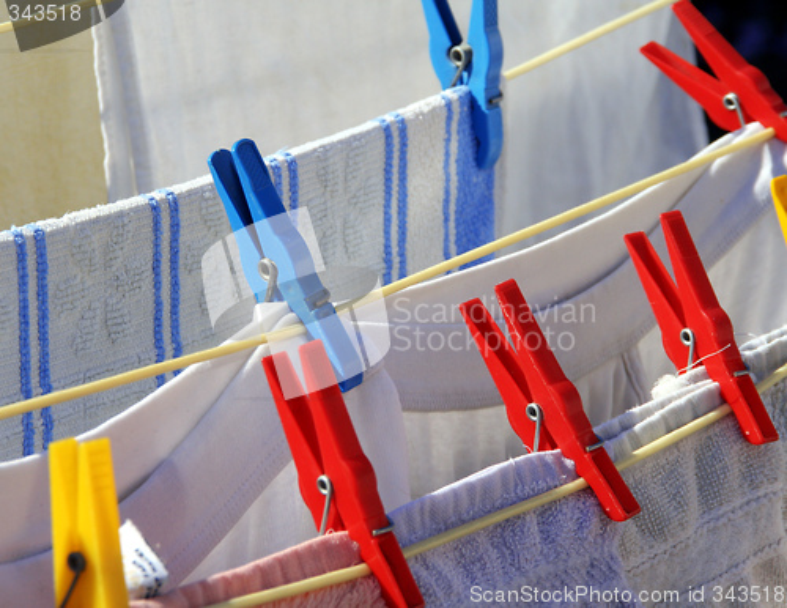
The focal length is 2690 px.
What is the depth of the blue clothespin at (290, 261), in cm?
76.4
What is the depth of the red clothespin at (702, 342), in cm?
78.6
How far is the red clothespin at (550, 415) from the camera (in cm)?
75.4
